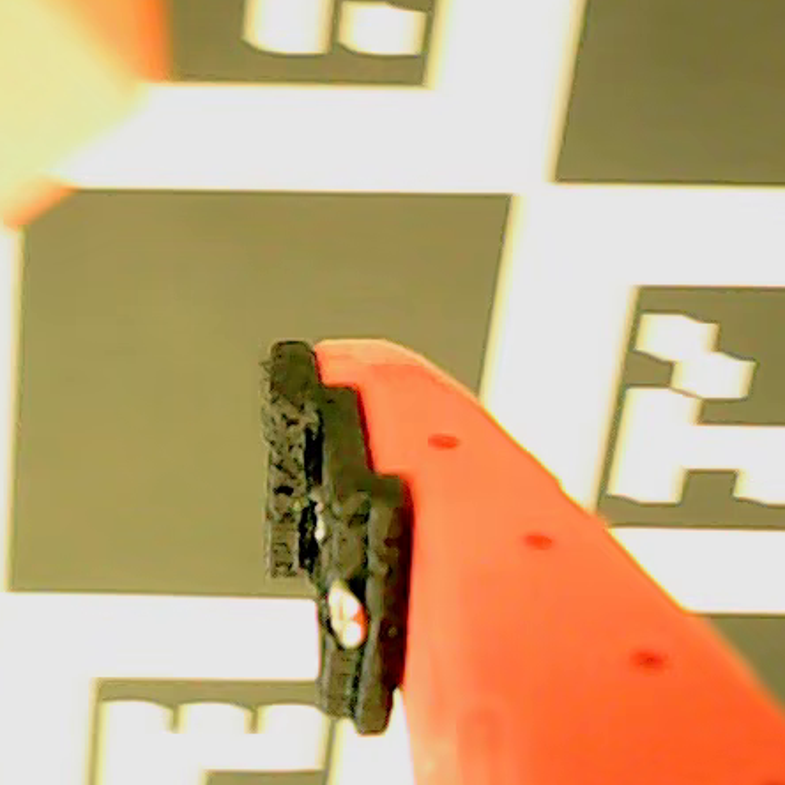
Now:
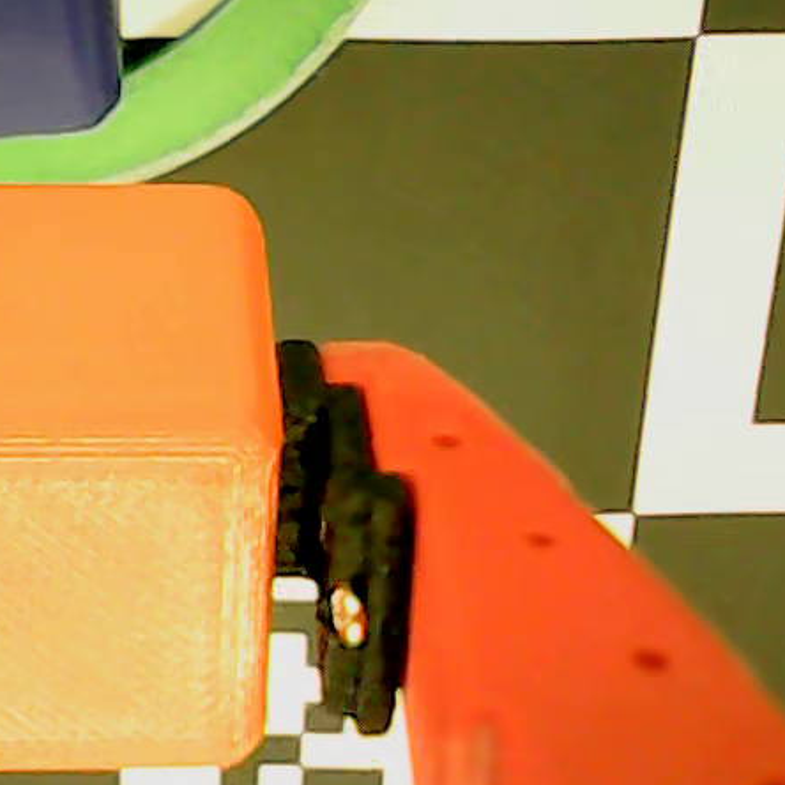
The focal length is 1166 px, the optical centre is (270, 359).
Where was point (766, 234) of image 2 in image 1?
out of view
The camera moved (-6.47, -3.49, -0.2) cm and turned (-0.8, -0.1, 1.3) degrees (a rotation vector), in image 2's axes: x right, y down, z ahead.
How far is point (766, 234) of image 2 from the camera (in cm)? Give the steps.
Match in image 1: out of view, so can't triangulate
Depth ≈ 15.7 cm
